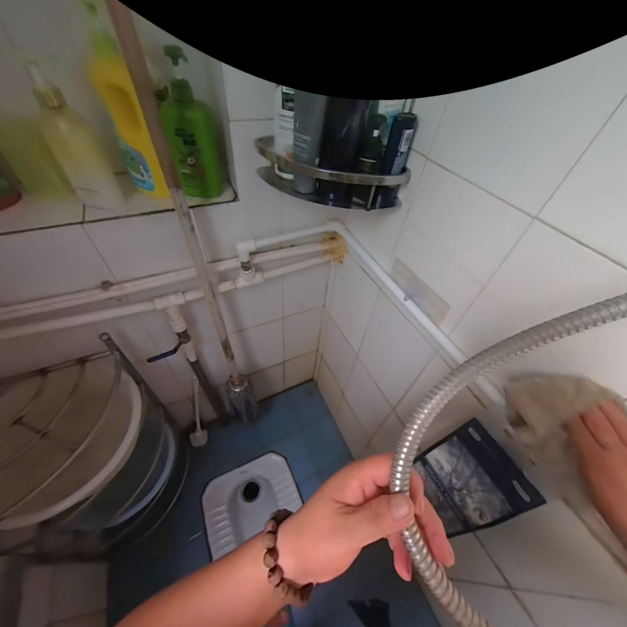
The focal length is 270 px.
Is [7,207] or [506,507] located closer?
[506,507]

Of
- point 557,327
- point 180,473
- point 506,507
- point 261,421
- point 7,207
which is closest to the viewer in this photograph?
point 557,327

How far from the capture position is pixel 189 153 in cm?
53.5

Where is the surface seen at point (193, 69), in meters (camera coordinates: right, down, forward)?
(-0.226, -0.461, 0.516)

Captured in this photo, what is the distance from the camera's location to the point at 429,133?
43.4 cm

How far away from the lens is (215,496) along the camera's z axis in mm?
1144

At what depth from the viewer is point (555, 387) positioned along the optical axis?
34.6 centimetres

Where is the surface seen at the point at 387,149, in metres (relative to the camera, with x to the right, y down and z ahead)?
(0.122, -0.272, 0.453)

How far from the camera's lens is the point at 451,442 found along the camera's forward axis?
0.50 meters

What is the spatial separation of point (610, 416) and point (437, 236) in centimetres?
32.3

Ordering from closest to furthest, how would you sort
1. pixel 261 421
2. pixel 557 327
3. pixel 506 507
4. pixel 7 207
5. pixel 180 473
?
1. pixel 557 327
2. pixel 506 507
3. pixel 7 207
4. pixel 180 473
5. pixel 261 421

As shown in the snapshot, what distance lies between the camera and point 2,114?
477 millimetres

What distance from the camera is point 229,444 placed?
1.25m

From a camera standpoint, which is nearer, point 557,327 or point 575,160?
point 557,327

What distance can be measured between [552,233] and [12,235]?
76.3 centimetres

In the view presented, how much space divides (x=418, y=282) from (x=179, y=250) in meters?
0.53

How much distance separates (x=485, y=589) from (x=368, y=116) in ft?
3.33

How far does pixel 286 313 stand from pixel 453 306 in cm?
61.1

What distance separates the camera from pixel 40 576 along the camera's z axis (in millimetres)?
668

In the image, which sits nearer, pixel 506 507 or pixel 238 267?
pixel 506 507

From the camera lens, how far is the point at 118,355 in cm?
71.9

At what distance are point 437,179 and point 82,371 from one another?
871 mm

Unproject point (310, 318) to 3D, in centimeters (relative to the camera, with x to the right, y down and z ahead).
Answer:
(-1.2, 1.9, 111.2)
